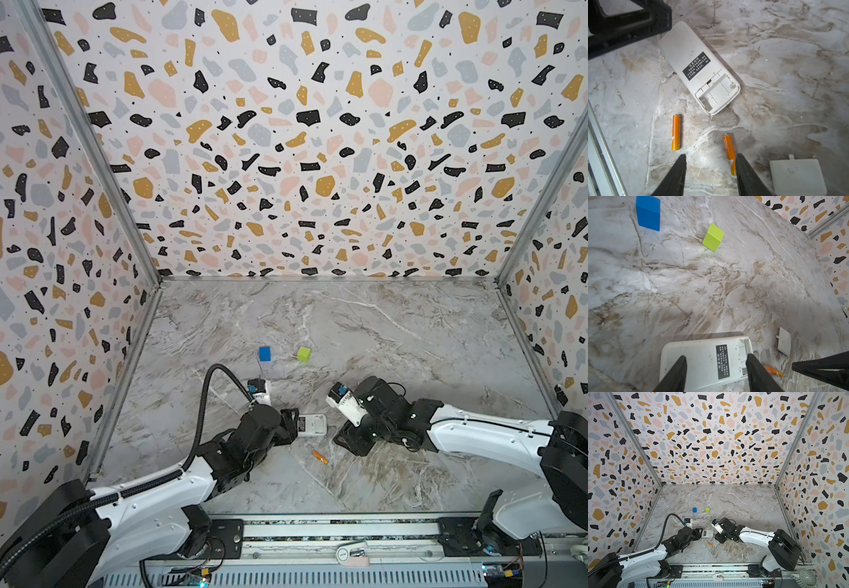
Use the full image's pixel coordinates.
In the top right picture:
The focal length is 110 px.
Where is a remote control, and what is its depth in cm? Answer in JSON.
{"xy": [697, 67], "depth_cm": 14.2}
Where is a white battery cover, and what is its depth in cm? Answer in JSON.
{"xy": [797, 176], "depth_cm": 11.7}
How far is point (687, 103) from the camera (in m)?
0.16
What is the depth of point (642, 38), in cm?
8.3
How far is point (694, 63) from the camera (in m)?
0.14
